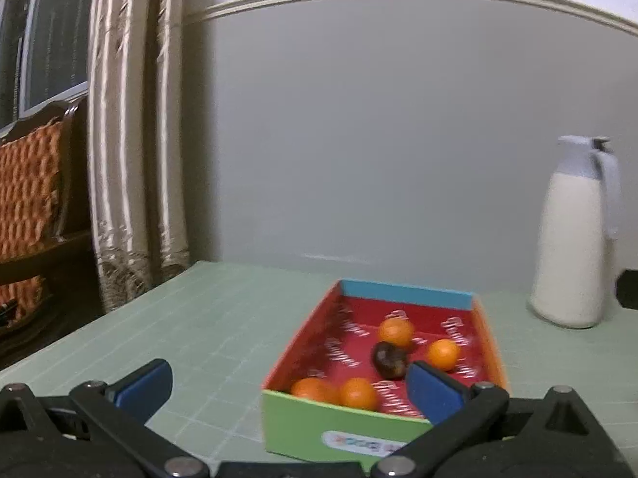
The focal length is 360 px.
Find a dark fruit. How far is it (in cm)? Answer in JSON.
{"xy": [390, 361], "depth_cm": 31.9}
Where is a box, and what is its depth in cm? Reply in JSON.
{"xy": [333, 343], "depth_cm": 39.6}
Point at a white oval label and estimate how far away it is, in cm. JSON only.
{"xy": [336, 439], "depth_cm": 21.3}
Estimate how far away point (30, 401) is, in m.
0.07
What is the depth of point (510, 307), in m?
0.48
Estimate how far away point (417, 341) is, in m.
0.40
